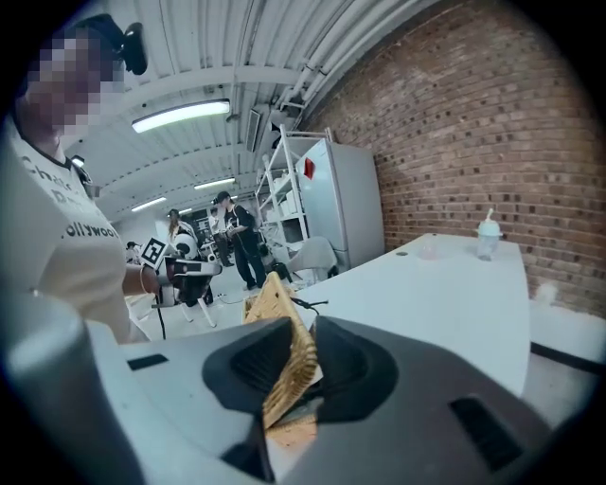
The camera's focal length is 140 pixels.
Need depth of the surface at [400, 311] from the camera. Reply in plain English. Measured from the camera, the surface at [400, 311] is 0.30 metres away.
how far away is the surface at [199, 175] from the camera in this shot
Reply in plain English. The distance from the camera to the surface at [199, 175] is 3.43 metres.
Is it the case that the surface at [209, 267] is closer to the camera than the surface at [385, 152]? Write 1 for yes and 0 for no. 1
